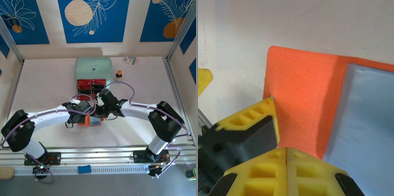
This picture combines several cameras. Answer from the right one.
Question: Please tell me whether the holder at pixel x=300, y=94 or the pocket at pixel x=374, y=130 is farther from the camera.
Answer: Farther: the holder

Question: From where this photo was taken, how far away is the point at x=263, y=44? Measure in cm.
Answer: Close to 19.4 centimetres.

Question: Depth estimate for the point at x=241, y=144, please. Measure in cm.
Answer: 9.2 centimetres from the camera.

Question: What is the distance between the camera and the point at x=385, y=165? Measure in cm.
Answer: Approximately 12.2 centimetres.

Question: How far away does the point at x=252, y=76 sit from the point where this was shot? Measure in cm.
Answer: I'd estimate 22.4 centimetres.

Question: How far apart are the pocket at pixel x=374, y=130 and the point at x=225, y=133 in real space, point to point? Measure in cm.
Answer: 10.6 centimetres or so.

